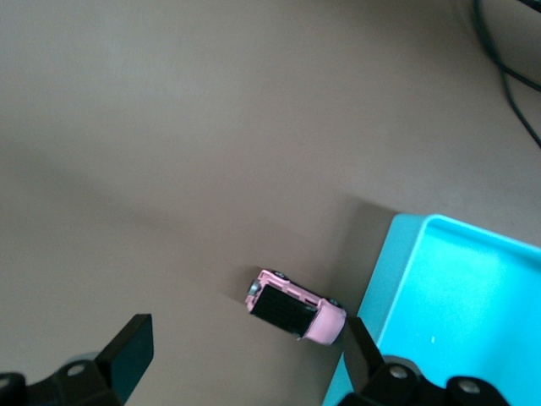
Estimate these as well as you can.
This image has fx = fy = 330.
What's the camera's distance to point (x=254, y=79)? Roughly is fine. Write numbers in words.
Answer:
forty-one centimetres
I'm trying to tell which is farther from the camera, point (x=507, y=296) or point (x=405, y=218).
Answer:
point (x=507, y=296)
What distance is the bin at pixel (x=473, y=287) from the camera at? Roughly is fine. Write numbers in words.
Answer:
forty-three centimetres
